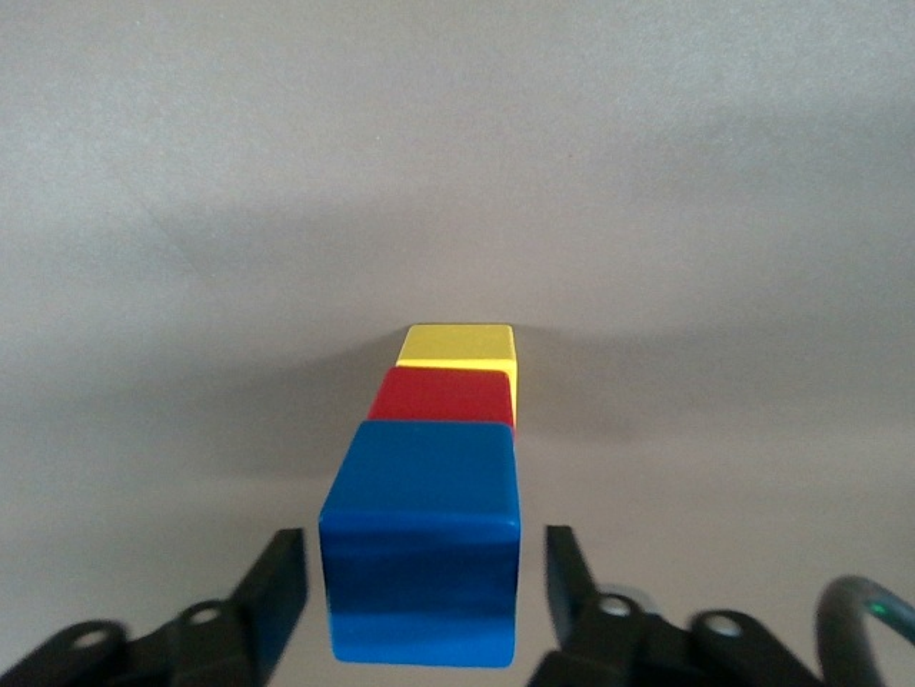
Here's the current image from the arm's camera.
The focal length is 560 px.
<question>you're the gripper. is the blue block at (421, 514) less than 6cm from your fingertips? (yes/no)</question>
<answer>Yes.</answer>
